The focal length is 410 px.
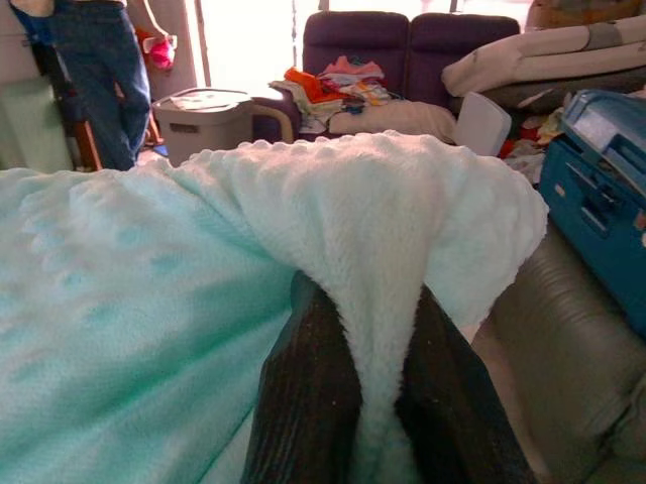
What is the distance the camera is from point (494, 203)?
0.126 metres

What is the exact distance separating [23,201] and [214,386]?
0.112 meters

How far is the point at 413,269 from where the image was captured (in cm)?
7.0

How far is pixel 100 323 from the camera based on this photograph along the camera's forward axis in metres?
0.090

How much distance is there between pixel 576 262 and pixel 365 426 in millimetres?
997

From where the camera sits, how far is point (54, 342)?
0.088 m

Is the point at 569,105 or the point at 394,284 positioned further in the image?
the point at 569,105

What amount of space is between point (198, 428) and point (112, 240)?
0.060 m

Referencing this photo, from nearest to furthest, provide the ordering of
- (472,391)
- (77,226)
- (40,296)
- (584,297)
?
(472,391)
(40,296)
(77,226)
(584,297)

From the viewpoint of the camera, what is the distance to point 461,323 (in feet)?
0.395

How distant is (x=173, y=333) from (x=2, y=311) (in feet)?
0.154

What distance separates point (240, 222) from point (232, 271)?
0.041 ft

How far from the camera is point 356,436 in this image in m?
0.061

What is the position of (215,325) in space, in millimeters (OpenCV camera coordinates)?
(-25, 20, 94)

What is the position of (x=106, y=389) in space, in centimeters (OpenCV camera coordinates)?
(-4.3, 3.0, 8.1)

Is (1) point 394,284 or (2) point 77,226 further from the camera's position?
(2) point 77,226

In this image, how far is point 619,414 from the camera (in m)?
0.649

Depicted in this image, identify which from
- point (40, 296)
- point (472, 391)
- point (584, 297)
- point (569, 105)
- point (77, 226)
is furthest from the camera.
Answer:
point (569, 105)

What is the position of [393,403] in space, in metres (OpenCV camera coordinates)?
(0.010, 0.025, 0.062)

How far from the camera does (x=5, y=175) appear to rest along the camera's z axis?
0.529 ft

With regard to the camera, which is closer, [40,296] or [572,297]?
[40,296]

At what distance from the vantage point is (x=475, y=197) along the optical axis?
122 mm

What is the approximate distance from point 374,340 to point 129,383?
0.171ft
